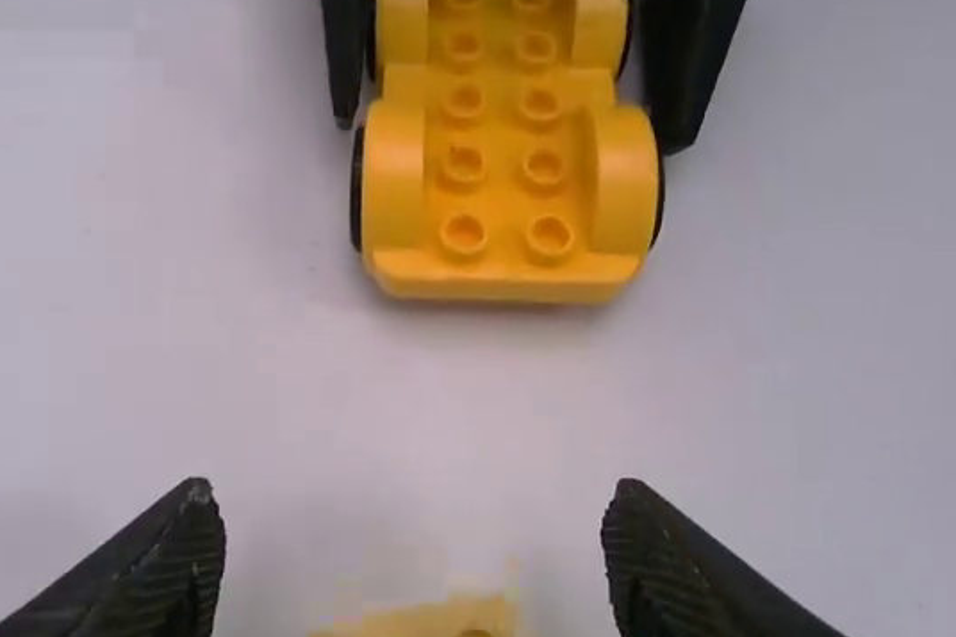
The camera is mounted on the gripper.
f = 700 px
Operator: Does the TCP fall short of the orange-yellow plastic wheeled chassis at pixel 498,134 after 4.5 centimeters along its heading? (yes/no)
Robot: Yes
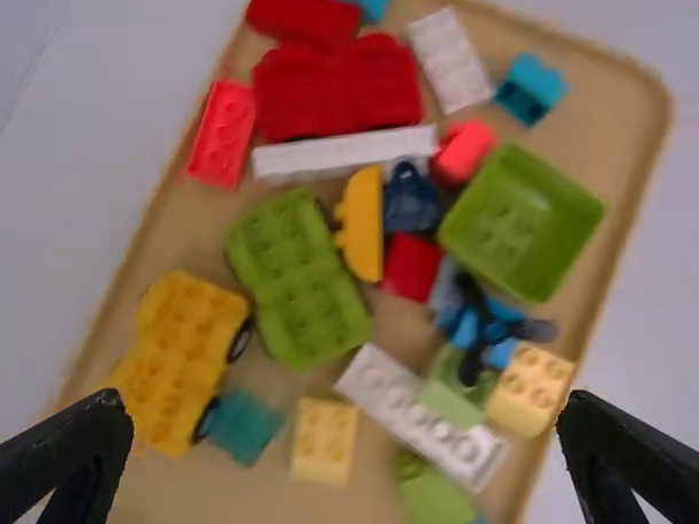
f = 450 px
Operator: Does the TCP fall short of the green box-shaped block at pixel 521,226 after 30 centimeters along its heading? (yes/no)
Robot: No
